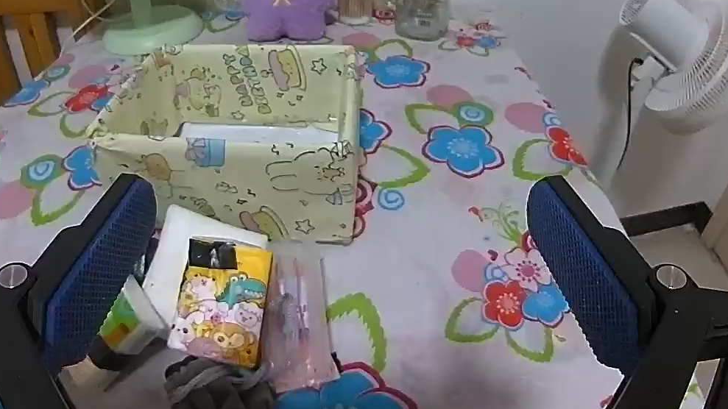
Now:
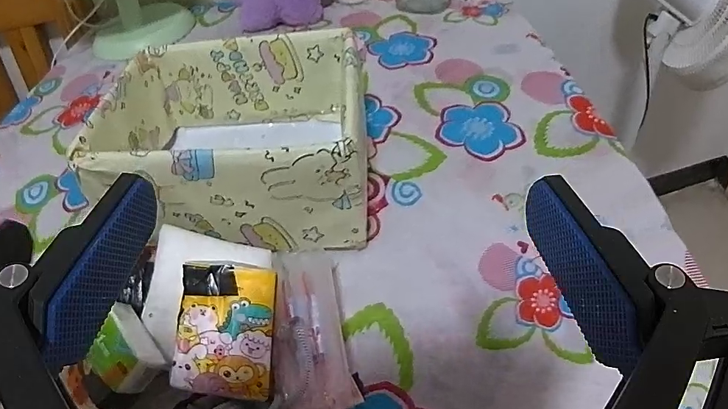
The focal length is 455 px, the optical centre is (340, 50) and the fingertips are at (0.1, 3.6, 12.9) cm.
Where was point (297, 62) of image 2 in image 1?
[302, 72]
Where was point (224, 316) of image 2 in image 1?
[222, 287]
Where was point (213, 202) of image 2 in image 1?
[218, 189]
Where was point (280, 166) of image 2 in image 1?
[283, 160]
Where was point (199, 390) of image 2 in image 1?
[194, 352]
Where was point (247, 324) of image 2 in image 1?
[243, 295]
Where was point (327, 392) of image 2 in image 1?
[310, 364]
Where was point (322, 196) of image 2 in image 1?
[318, 190]
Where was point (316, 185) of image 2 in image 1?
[313, 180]
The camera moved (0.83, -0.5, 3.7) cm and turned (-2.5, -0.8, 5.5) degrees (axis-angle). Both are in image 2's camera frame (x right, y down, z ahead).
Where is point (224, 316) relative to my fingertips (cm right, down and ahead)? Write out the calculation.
Match in image 1: (222, 287)
Lens distortion: too large to triangulate
Estimated depth ≈ 20.0 cm
Right of the camera ≈ -6.0 cm
Down from the camera ≈ 13.7 cm
From the fingertips = (right, down, depth) − fingertips = (-6.0, 13.7, 20.0) − (0.1, 3.6, 12.9) = (-6.1, 10.1, 7.1) cm
Is that point where the fingertips would close? no
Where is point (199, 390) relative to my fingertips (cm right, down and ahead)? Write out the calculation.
Match in image 1: (194, 352)
Lens distortion: too large to triangulate
Estimated depth ≈ 17.1 cm
Right of the camera ≈ -7.0 cm
Down from the camera ≈ 16.9 cm
From the fingertips = (right, down, depth) − fingertips = (-7.0, 16.9, 17.1) − (0.1, 3.6, 12.9) = (-7.1, 13.3, 4.2) cm
Is that point where the fingertips would close? no
